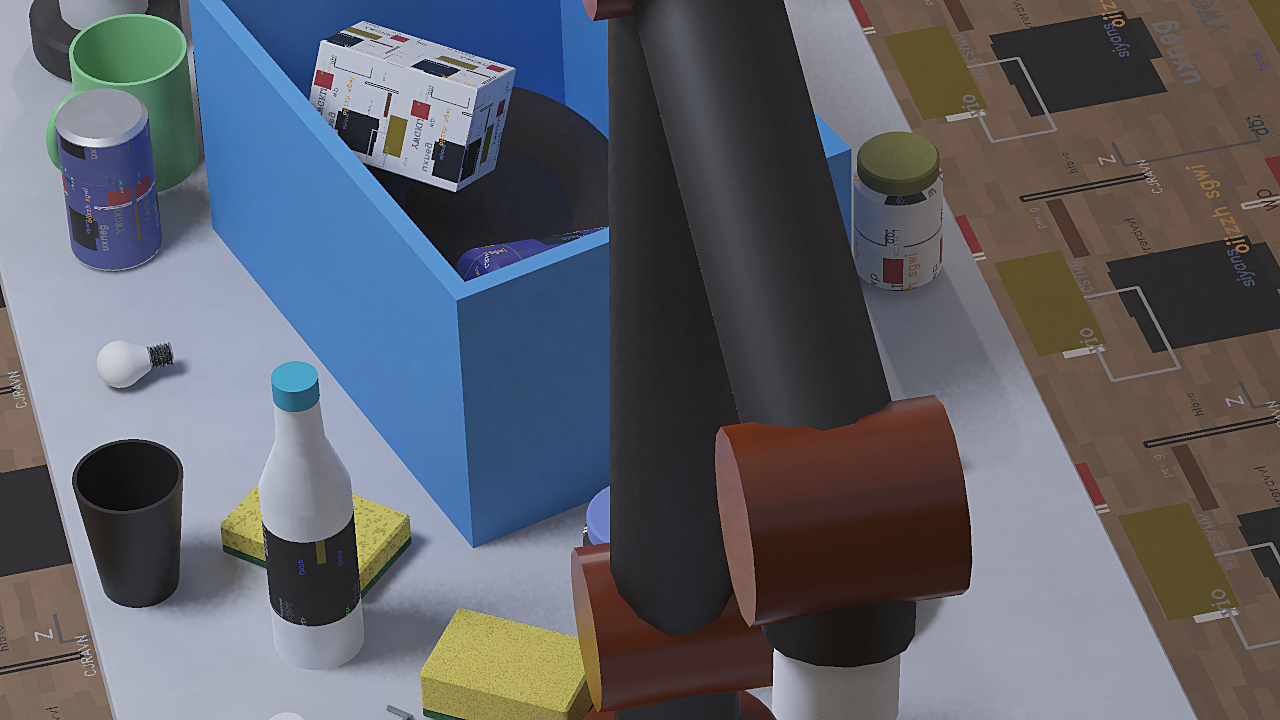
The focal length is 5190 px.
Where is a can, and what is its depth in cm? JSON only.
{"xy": [109, 179], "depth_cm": 368.3}
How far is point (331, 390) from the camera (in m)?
3.64
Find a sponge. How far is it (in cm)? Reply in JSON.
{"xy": [503, 672], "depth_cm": 336.3}
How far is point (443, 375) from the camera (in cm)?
344.1
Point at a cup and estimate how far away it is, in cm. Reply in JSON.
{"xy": [132, 518], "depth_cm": 341.0}
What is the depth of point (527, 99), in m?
3.73
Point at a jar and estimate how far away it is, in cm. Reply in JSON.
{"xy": [898, 211], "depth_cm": 364.7}
